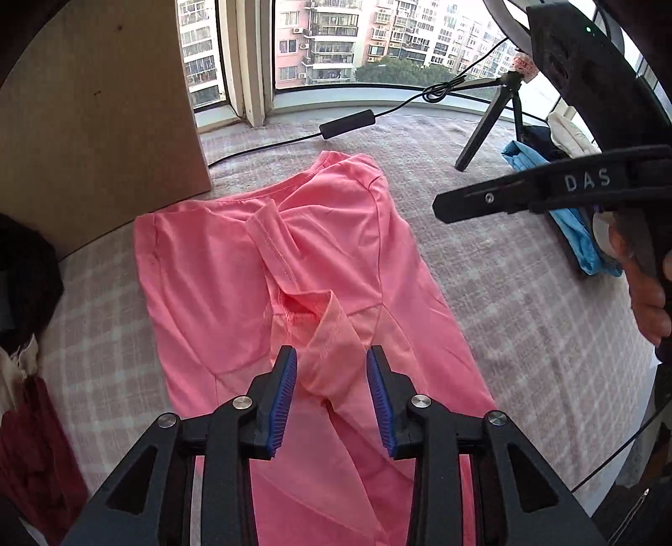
How far from the camera would you say the pink garment at [235, 269] is? 19.9 centimeters.
how far between the pink garment at [235, 269] and pixel [332, 129] 21.2 centimeters.
Is pixel [503, 368] less than 30 centimeters out from the lens? (yes/no) Yes.
From where the camera stands, is pixel [435, 212] or pixel [332, 129] closer? Pixel [435, 212].
Tell me the distance from the viewpoint to pixel [345, 105]. 33.7 centimeters.
Is pixel [374, 146] more remote from the camera than pixel [472, 391]? (yes/no) Yes.
How far is pixel [233, 241] from where the picture was taken? 20.9 centimeters.
